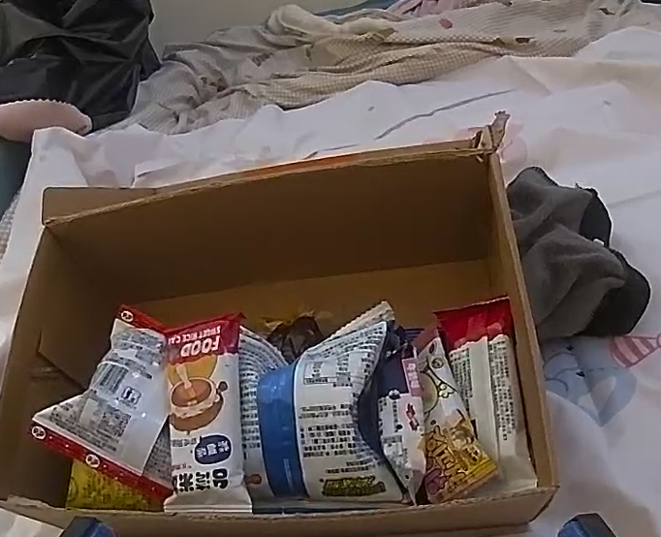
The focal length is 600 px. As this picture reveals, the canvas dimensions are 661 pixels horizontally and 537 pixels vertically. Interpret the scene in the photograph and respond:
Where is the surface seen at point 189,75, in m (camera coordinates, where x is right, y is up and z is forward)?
(-0.301, 0.425, 1.225)

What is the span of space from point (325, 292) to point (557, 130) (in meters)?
0.36

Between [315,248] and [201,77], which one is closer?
[315,248]

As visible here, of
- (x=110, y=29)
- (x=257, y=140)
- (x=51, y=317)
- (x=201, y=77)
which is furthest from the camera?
(x=201, y=77)

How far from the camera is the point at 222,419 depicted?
0.26 m

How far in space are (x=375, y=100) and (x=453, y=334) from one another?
0.66 m

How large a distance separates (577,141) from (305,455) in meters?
0.48

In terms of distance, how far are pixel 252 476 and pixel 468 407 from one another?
0.11 m

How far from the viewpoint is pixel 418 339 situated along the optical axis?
310mm

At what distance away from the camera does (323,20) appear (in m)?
1.24

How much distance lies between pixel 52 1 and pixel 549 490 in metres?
1.11

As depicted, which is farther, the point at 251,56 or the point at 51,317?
the point at 251,56

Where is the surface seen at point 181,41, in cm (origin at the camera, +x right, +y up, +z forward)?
(-43.2, 68.2, 164.2)

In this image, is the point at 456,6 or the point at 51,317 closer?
the point at 51,317

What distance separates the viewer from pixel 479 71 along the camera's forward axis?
35.11 inches

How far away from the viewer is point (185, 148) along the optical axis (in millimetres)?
860

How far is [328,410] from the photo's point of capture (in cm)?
25.6

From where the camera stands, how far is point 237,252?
0.38 meters

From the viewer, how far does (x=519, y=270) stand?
0.27m

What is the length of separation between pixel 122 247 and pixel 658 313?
36.4 cm

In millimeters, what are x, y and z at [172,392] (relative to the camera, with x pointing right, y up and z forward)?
(-76, -58, 274)

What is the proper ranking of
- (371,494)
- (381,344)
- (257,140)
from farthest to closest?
(257,140) > (381,344) > (371,494)

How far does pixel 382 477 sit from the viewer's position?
254 millimetres
